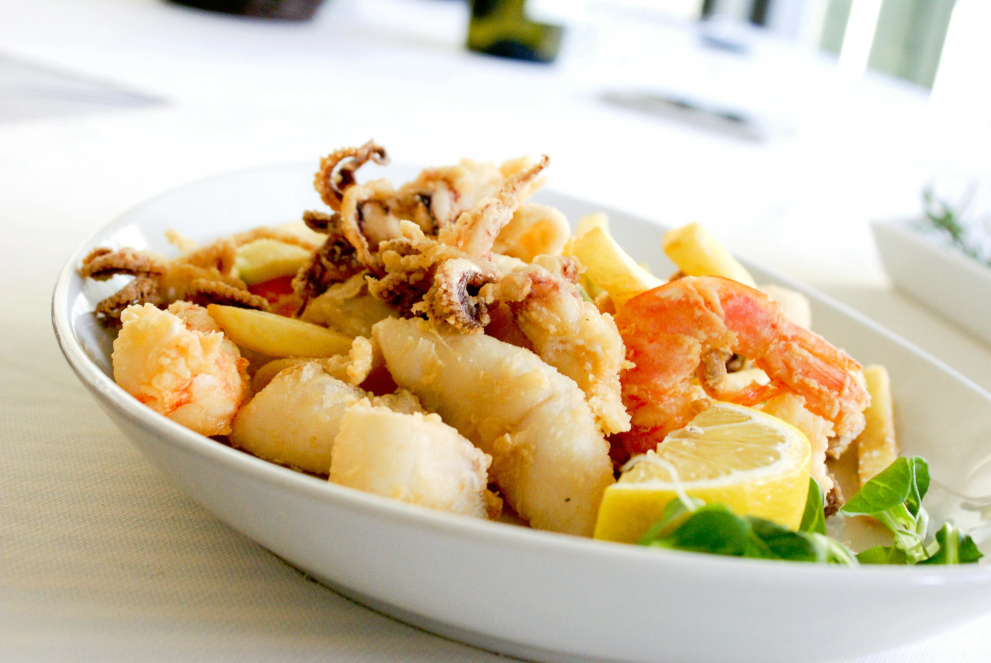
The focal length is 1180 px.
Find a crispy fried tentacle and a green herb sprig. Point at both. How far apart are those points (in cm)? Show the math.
Crispy fried tentacle: pixel (489, 215), depth ~ 34.3 cm
Green herb sprig: pixel (812, 536), depth ~ 28.5 cm
Gap in the image plane ~ 11.4 cm
Depth gap = 34.3 - 28.5 = 5.8 cm
Distance = sqrt(gap in the image plane**2 + depth gap**2) = sqrt(11.4**2 + 5.8**2) = 12.8 cm
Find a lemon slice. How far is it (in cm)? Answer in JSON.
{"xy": [713, 472], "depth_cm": 30.0}
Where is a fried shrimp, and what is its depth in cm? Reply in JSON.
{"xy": [733, 326], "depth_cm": 35.5}
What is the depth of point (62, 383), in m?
0.405
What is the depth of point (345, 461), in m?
0.296
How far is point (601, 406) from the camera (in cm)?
33.0
